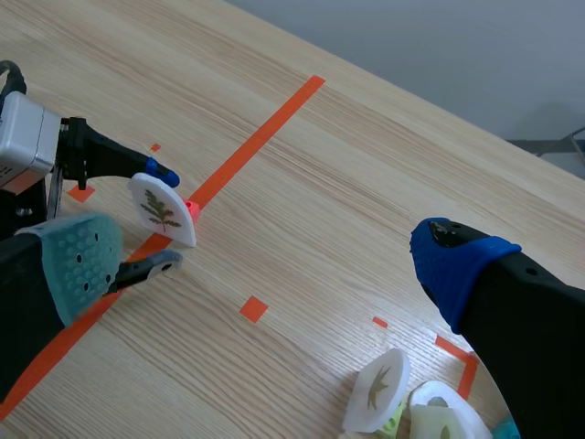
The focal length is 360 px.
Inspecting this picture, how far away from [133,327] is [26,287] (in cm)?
25.7

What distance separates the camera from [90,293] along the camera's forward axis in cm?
9.7

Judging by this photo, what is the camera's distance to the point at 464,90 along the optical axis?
4.047ft

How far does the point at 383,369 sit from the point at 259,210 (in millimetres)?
201

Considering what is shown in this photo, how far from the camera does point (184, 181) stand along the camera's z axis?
390 mm

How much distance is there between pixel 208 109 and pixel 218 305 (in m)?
0.252

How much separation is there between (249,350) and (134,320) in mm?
103

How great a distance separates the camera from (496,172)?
0.469 m

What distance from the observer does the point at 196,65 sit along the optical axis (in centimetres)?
48.8

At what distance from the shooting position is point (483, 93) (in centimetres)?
125.3

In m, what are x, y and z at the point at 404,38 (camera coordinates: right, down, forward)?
(0.313, -0.527, 1.044)

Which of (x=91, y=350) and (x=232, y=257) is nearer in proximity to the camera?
(x=91, y=350)

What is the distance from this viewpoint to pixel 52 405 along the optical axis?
271mm

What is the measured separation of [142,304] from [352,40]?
3.211 ft

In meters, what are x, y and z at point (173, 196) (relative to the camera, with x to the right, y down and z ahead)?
(-0.101, -0.017, 0.288)

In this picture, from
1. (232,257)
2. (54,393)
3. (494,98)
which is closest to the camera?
(54,393)

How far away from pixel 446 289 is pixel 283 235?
0.932 ft

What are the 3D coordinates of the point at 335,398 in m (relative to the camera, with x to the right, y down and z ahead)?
(0.032, 0.154, 0.303)

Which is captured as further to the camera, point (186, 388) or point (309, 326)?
point (309, 326)

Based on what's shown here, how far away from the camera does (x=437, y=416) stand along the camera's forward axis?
281 mm

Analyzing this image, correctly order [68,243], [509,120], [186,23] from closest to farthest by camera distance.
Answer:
[68,243] → [186,23] → [509,120]

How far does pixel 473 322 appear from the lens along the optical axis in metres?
0.090

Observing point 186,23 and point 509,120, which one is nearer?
point 186,23
